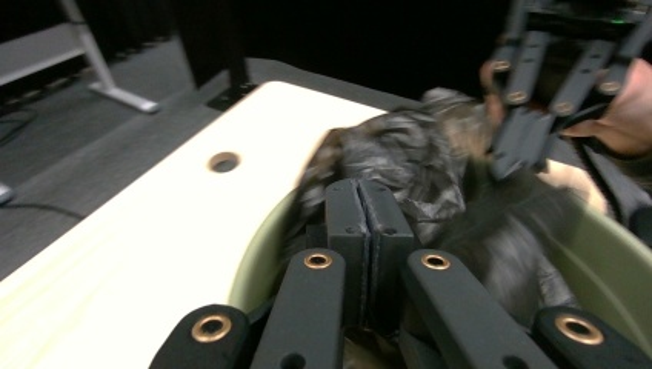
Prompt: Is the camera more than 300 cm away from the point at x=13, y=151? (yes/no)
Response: no

